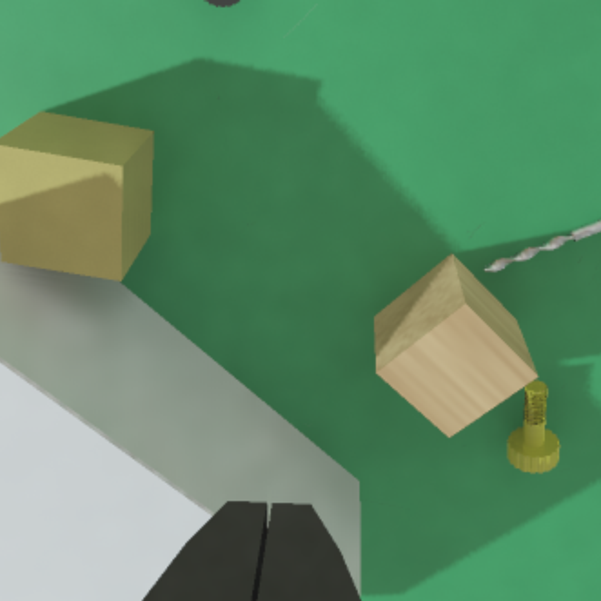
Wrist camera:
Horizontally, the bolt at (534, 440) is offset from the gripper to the right.
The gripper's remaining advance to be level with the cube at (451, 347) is 3.7in.
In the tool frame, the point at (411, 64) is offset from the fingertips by 1.3in to the right, 2.5in up and 5.1in forward.
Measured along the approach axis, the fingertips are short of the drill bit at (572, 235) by 5.0in.
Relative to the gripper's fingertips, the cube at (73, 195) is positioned 2.5in to the left, 1.3in up and 3.7in forward.
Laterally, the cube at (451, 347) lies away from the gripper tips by 1.8in to the right.
